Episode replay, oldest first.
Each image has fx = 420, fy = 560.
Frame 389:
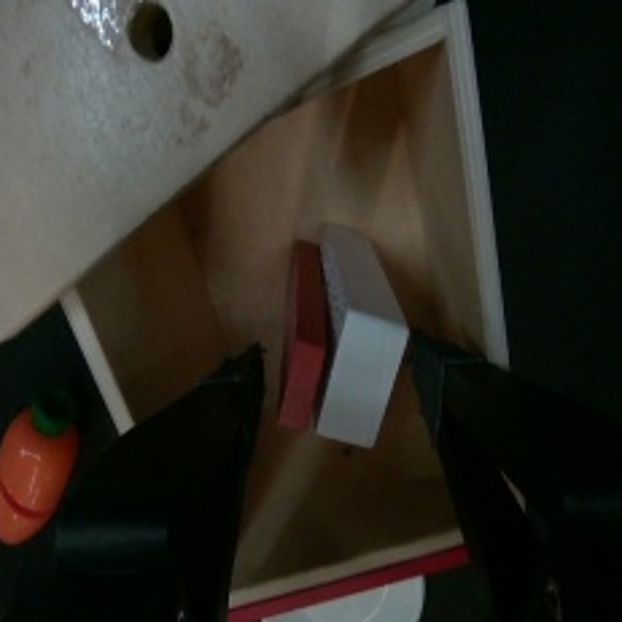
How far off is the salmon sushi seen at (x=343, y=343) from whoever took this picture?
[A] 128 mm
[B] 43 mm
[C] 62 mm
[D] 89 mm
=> A
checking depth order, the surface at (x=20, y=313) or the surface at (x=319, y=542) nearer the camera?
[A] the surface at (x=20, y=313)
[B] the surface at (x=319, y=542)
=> A
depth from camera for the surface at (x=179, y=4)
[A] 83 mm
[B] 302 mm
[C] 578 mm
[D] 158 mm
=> A
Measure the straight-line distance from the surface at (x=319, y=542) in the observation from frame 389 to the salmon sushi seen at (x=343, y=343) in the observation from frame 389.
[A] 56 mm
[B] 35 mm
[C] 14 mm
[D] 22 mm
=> A
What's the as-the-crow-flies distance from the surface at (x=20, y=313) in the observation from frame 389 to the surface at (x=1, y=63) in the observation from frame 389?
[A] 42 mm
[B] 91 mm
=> A
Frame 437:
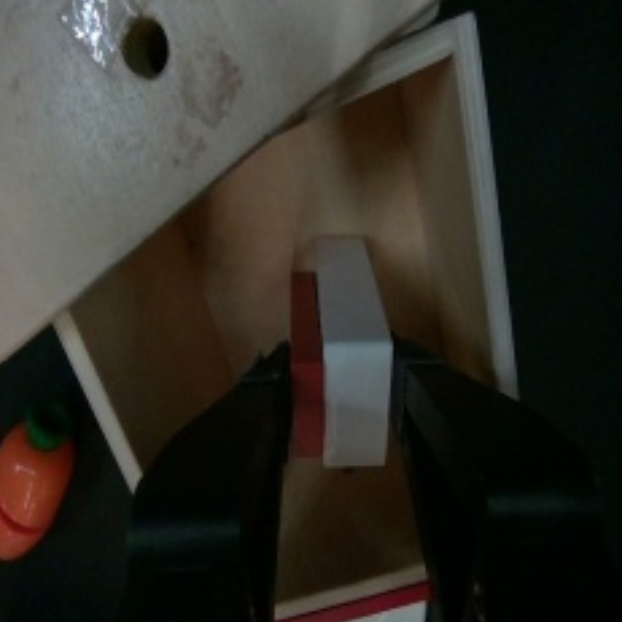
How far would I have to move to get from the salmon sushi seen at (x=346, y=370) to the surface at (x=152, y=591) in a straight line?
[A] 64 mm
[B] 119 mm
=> A
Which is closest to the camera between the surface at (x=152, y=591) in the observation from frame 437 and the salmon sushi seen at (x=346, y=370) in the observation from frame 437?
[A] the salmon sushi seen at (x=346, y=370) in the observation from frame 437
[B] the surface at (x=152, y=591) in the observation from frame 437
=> B
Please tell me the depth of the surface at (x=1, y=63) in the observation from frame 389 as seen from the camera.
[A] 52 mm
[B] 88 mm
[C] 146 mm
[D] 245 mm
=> B
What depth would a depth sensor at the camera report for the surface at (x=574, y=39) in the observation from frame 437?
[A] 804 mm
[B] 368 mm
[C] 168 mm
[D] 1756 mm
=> C
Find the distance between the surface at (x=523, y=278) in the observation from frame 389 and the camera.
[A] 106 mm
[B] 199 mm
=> B
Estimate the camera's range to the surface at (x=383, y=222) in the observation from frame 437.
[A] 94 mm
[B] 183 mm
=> B
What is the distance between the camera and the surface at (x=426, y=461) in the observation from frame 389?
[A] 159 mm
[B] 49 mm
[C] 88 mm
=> A
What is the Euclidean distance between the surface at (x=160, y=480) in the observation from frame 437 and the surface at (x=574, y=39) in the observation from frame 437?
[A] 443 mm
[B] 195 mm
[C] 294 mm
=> B
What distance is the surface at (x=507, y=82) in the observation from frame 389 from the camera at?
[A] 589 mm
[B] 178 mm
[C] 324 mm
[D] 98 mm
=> B
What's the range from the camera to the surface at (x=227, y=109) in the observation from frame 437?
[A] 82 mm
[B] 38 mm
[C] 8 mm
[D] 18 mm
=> A
